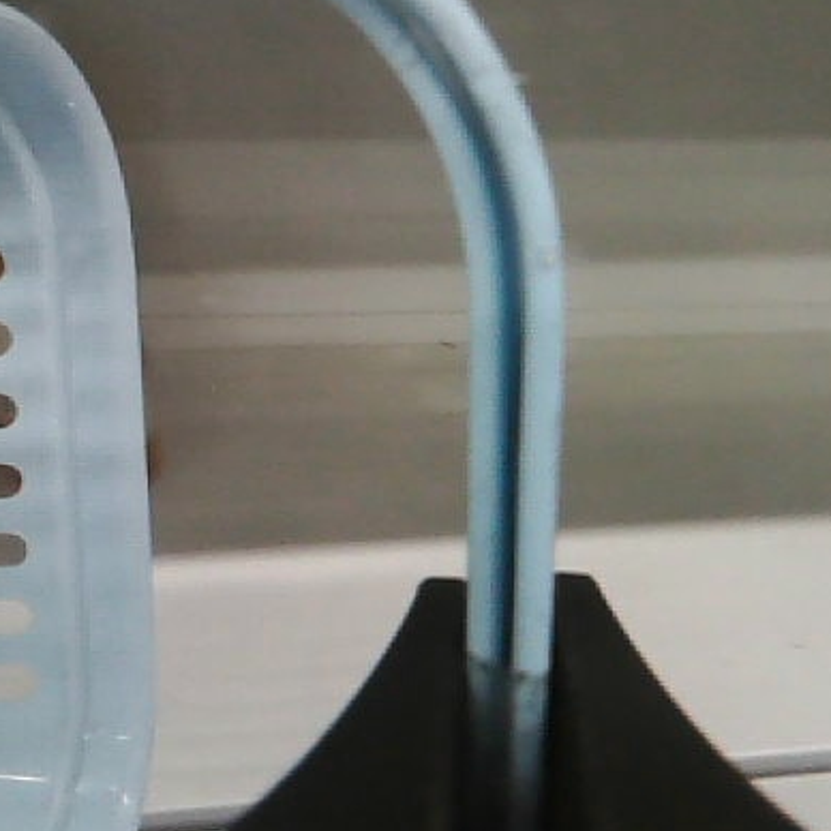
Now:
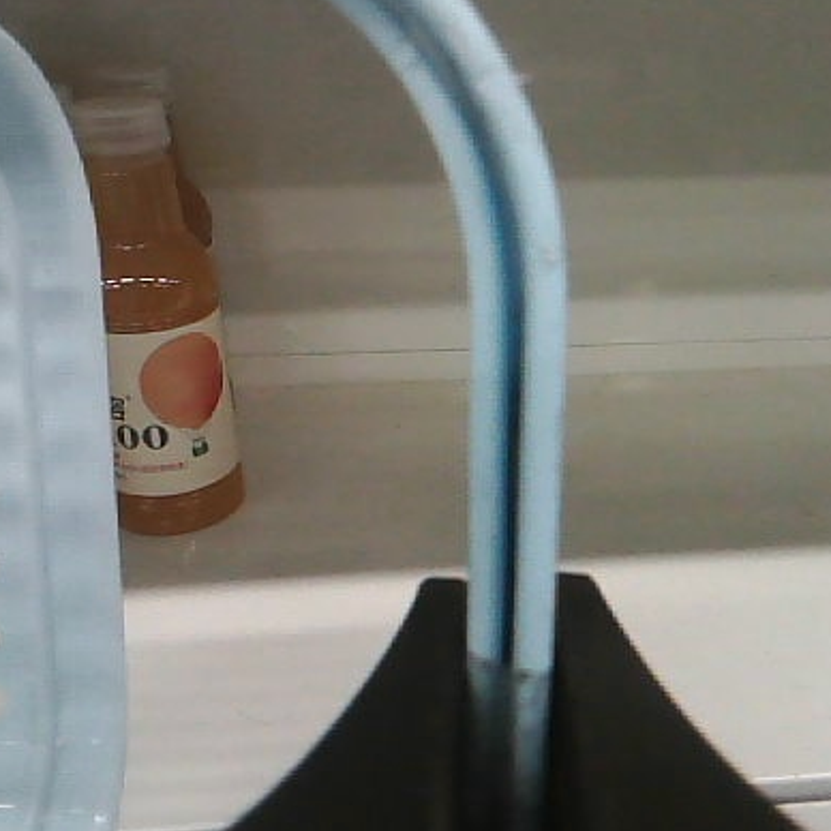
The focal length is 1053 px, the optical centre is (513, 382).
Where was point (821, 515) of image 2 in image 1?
[744, 488]
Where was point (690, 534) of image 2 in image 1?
[615, 511]
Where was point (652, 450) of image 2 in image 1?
[573, 426]
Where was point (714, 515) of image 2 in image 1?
[638, 491]
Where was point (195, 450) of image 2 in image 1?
hidden
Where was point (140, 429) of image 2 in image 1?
hidden
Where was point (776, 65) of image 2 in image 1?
[694, 31]
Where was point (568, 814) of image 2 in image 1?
on the gripper
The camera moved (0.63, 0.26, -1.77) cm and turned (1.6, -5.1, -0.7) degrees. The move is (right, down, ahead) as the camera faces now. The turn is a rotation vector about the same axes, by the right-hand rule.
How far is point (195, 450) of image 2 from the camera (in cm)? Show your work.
Match in image 1: hidden, so can't triangulate
Estimated depth ≈ 53.6 cm
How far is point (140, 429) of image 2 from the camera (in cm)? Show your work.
Match in image 1: hidden, so can't triangulate
Estimated depth ≈ 51.8 cm
